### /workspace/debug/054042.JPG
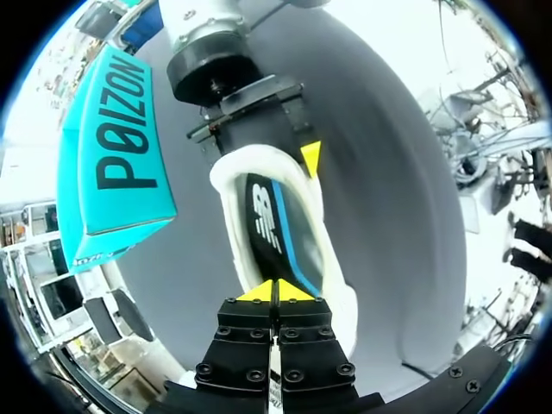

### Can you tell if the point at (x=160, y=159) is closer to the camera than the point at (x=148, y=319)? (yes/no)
yes

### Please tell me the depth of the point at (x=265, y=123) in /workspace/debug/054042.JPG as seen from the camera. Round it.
0.21 m

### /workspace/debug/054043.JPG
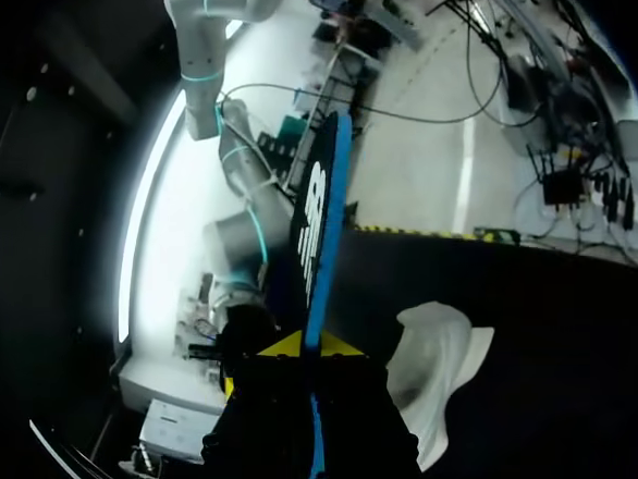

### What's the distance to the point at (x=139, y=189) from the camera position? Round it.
2.12 m

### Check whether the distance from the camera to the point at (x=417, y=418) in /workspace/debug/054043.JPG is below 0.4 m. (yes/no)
yes

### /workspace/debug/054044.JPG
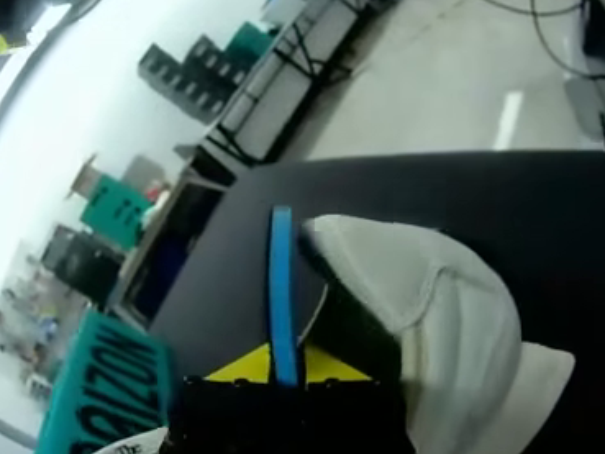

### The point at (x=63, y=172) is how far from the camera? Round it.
2.40 m

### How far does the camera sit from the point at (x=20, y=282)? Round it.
2.34 m

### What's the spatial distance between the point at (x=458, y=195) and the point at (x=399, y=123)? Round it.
1.78 m

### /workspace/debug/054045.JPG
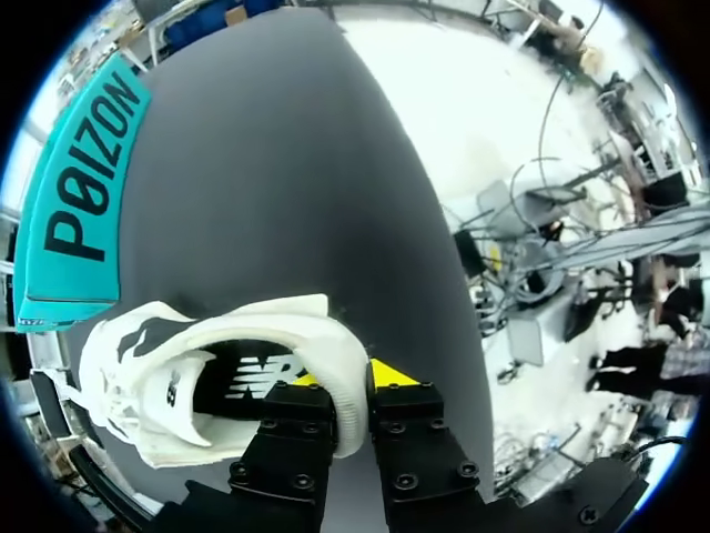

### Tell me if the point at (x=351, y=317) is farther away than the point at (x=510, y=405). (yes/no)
no

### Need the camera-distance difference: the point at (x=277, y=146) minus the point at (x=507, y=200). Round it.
-0.49 m

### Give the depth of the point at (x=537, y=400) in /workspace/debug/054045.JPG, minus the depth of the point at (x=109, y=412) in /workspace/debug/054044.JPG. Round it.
0.66 m

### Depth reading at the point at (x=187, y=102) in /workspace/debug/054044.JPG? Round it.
2.44 m

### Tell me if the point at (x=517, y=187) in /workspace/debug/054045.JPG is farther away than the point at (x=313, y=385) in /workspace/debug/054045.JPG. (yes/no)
yes

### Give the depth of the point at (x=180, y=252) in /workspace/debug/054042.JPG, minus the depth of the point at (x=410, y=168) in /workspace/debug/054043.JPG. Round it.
-1.46 m

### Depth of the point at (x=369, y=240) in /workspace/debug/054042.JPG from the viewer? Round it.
0.20 m

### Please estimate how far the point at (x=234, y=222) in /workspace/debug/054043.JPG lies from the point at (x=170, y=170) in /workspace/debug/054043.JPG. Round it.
3.07 m

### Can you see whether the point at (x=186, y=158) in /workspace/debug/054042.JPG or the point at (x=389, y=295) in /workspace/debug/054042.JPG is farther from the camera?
the point at (x=186, y=158) in /workspace/debug/054042.JPG

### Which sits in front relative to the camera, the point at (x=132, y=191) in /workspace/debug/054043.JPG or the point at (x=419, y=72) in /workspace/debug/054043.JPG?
the point at (x=419, y=72) in /workspace/debug/054043.JPG

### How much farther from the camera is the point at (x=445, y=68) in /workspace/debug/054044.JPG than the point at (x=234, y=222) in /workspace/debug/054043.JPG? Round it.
1.37 m

